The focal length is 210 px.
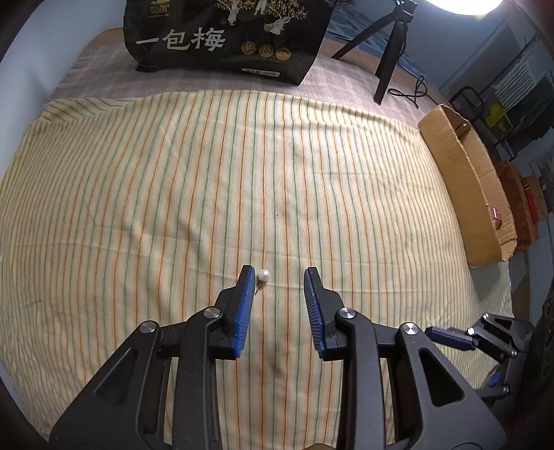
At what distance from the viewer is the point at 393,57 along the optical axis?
225 mm

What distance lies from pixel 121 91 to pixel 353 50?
465 mm

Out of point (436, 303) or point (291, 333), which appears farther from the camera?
point (436, 303)

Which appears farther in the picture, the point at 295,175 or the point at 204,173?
the point at 295,175

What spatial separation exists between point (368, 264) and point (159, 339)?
0.167m

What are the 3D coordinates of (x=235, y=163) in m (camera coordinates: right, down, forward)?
(-0.035, -0.046, 0.172)

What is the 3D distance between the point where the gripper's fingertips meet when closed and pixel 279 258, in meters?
0.027

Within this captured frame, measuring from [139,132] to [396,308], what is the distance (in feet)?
0.956

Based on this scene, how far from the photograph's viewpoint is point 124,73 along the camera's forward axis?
0.180 metres

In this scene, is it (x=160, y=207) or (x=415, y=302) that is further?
(x=415, y=302)

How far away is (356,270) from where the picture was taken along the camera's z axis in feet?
0.554

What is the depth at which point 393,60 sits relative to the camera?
0.754 feet

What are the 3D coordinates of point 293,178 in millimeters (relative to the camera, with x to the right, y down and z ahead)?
(14, -35, 182)

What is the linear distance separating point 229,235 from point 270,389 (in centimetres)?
12.3

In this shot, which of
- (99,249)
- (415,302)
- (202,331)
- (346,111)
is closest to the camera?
(202,331)

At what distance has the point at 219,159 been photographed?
17.0 centimetres

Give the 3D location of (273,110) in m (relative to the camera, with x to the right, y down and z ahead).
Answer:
(-0.004, -0.113, 0.203)

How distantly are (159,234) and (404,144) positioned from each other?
309 mm

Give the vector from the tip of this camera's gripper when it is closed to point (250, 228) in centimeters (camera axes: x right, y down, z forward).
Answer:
(-2.0, -2.7, 2.8)

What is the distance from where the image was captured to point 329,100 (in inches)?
9.44

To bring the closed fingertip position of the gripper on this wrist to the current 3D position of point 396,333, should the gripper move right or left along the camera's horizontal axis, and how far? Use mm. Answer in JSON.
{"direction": "right", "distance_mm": 48}

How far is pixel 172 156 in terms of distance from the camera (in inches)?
6.27

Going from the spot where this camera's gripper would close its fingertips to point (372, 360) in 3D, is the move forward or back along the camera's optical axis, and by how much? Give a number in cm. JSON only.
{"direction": "back", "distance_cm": 7.9}

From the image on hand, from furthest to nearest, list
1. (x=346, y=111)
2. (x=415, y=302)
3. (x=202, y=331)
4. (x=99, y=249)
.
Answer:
(x=346, y=111)
(x=415, y=302)
(x=99, y=249)
(x=202, y=331)

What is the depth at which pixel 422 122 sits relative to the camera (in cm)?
27.1

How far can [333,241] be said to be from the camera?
0.172 m

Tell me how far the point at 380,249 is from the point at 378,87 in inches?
10.64
